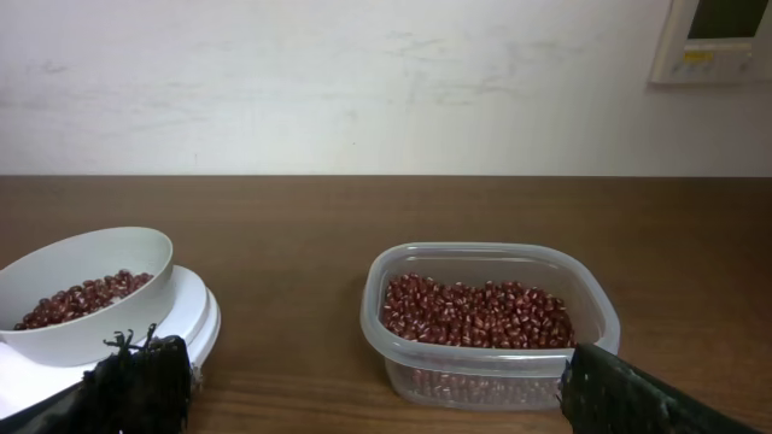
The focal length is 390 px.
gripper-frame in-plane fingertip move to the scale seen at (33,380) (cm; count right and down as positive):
(-23.1, 13.3)
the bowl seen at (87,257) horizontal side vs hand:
left
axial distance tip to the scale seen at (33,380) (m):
0.114
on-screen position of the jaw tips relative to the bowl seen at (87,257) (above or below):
below
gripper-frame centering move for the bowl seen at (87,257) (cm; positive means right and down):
(-24.8, 9.5)
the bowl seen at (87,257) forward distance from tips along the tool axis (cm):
20.7
